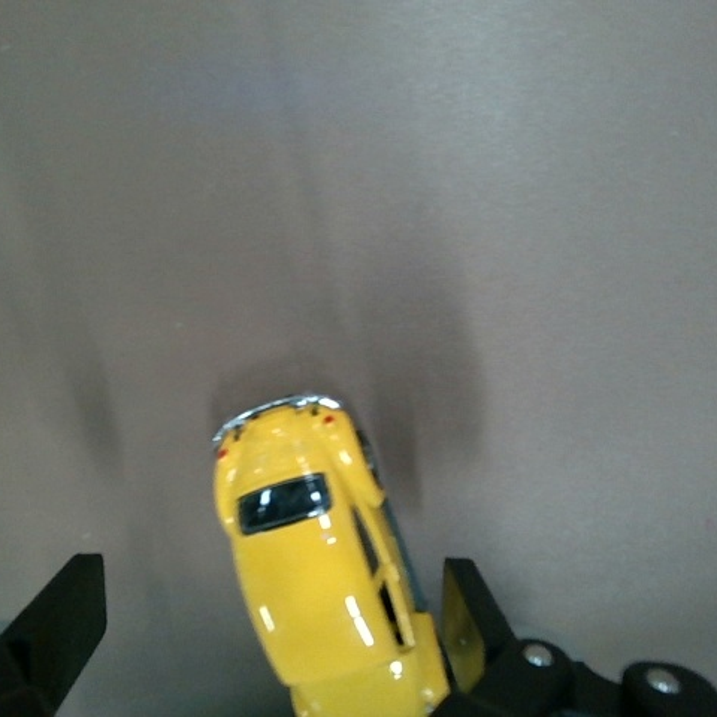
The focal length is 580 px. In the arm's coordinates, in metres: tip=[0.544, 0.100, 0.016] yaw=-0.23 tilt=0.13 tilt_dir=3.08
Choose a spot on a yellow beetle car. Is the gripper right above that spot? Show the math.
Yellow beetle car: at (348, 638)
Where the gripper would land: (279, 571)
Offset right in the image: about 0.020 m
Offset up in the image: about -0.009 m
Image right, in the arm's axes = (cos(yaw), sin(yaw)) = (cos(-0.23), sin(-0.23)) = (0.974, -0.228)
Image up, in the arm's axes = (-sin(yaw), cos(yaw)) = (0.228, 0.974)
Move = offset right * image right + offset up * image up = 0.020 * (0.974, -0.228) + (-0.009) * (0.228, 0.974) = (0.017, -0.013) m
Goal = tip + move = (0.544, 0.100) + (0.017, -0.013) = (0.561, 0.087) m
Distance to move = sqrt(0.017^2 + (-0.013)^2) = 0.021 m
Lined up (within 0.02 m)? 0.021 >= 0.02, so no
